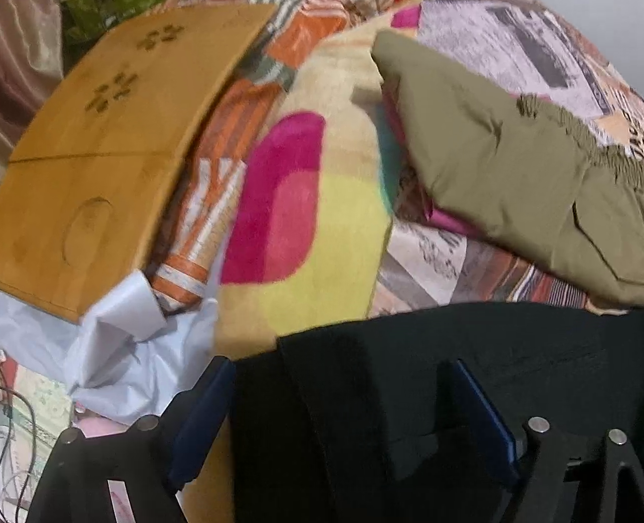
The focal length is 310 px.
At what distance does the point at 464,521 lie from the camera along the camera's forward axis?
0.248 feet

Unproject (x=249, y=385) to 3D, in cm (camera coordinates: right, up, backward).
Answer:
(-3.0, -4.9, -11.4)

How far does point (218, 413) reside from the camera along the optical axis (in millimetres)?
85

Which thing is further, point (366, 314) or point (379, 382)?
point (366, 314)

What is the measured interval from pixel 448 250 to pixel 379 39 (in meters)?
0.18

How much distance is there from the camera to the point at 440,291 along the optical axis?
0.17 meters

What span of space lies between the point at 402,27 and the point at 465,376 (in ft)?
1.41

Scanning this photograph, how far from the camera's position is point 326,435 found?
0.327 ft

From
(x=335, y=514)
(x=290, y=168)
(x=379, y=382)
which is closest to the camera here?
(x=335, y=514)

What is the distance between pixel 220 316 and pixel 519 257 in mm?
187

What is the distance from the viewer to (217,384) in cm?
9.0

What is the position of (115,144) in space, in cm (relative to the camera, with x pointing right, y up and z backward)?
(-21.5, 12.3, -24.9)

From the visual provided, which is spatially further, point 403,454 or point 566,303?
point 566,303

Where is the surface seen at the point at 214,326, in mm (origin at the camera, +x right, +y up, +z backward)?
(-61, -36, -163)

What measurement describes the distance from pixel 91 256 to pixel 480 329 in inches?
11.33

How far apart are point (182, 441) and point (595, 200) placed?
0.29 m

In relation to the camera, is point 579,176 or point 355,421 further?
point 579,176

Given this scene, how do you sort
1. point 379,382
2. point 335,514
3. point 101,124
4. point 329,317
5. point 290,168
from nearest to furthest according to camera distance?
1. point 335,514
2. point 379,382
3. point 329,317
4. point 290,168
5. point 101,124

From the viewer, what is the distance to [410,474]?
89mm

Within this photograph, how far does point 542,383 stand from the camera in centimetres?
11.7

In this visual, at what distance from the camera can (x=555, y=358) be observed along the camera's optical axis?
12.4 centimetres

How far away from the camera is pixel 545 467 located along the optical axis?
0.04m

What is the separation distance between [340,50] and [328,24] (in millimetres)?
246
